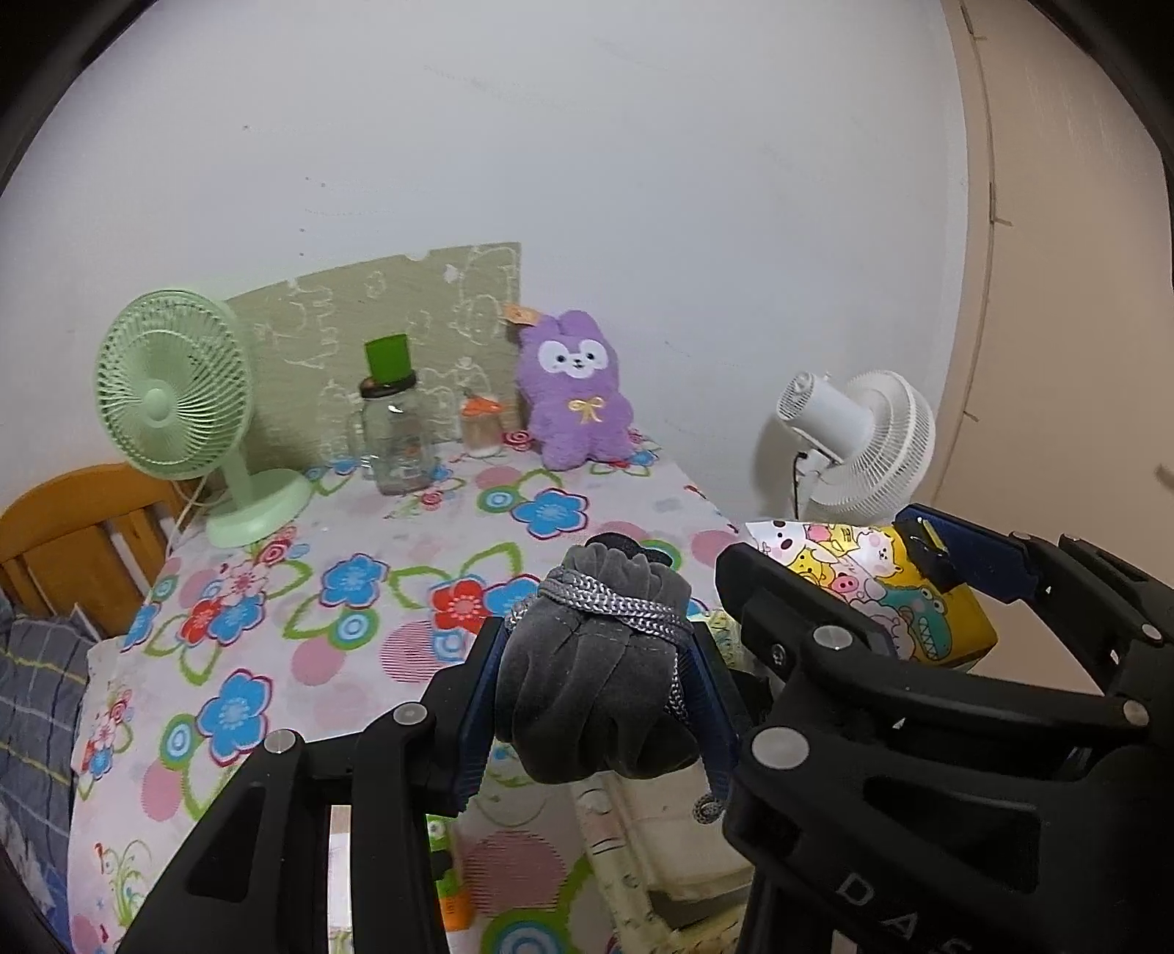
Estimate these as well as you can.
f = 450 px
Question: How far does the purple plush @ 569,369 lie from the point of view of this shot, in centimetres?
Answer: About 54.4 centimetres.

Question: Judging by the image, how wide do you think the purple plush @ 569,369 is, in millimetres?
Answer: That'd be about 119 millimetres.

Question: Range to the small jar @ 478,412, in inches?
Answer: Around 21.2 inches.

